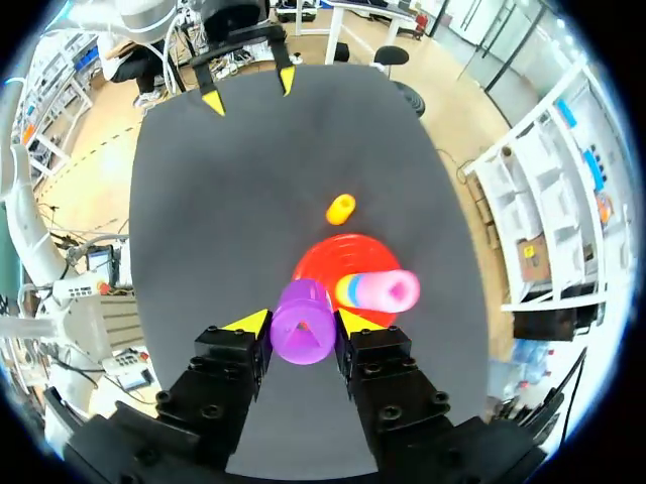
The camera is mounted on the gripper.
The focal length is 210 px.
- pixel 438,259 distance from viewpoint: 336 mm
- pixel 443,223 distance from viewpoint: 352 mm
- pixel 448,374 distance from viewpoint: 286 mm
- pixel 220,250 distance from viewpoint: 317 mm
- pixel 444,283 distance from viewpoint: 327 mm
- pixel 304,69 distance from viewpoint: 424 mm
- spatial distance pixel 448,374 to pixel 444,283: 192 mm
